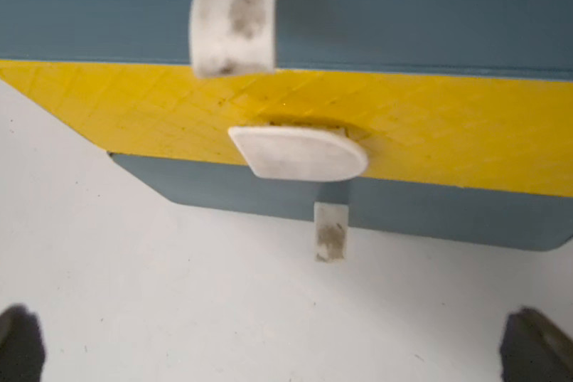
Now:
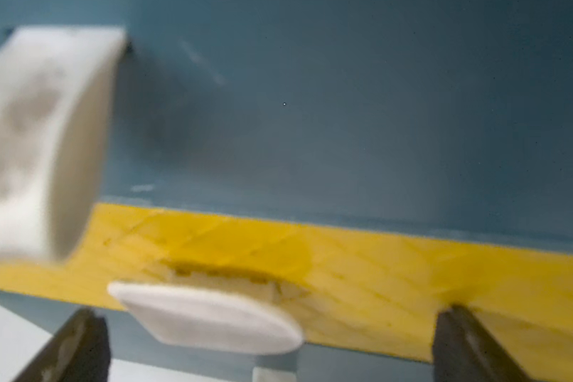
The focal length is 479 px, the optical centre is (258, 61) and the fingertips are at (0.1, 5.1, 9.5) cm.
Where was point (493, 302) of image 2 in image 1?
[507, 132]
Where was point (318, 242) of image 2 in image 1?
[383, 91]
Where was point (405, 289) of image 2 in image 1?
[443, 126]
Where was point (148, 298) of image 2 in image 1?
[257, 137]
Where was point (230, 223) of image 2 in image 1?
[321, 78]
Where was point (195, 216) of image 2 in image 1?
[297, 73]
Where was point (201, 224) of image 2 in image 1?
[298, 81]
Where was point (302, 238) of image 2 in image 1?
[371, 88]
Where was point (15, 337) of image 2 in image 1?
[128, 172]
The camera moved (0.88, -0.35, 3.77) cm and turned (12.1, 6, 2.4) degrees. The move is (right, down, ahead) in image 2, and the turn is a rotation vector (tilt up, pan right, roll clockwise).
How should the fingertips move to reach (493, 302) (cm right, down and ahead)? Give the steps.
In image 1: (507, 132)
Lens distortion: small, but non-square pixels can throw off triangulation
Depth ~ 9.0 cm
Right of the camera ~ 4.4 cm
Down from the camera ~ 4.2 cm
Offset = (right, down, depth) - fingertips = (4.4, 4.2, 9.0) - (0.1, 5.1, 9.5) = (4.3, -0.9, -0.5) cm
If I closed now, would that point be between the fingertips? maybe
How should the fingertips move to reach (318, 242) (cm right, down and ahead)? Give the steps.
In image 1: (383, 91)
Lens distortion: small, but non-square pixels can throw off triangulation
Depth ~ 8.5 cm
Right of the camera ~ 1.1 cm
Down from the camera ~ 3.0 cm
Offset = (right, down, depth) - fingertips = (1.1, 3.0, 8.5) - (0.1, 5.1, 9.5) = (1.0, -2.1, -1.0) cm
If I closed now, would that point be between the fingertips? no
